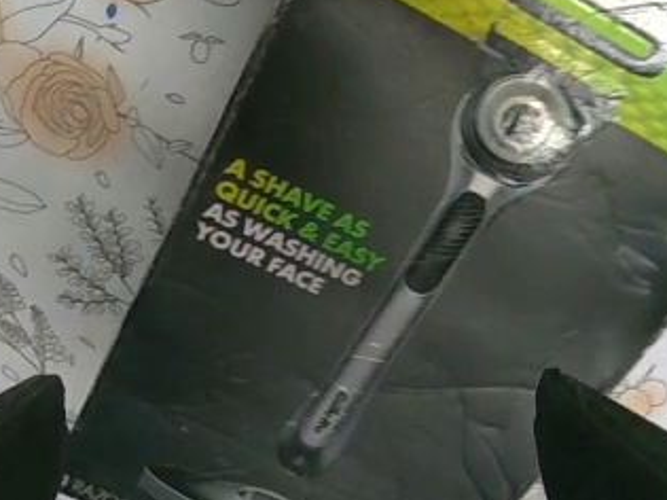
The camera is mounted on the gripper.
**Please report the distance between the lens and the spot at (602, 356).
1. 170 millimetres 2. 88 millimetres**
1

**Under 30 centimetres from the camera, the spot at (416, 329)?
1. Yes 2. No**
1

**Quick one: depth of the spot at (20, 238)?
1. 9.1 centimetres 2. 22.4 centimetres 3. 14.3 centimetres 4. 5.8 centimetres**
2

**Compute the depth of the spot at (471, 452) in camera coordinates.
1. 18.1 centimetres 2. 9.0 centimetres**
1

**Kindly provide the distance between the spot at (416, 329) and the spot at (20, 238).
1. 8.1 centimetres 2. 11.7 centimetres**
2

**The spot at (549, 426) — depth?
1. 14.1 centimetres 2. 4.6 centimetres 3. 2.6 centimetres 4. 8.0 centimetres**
1

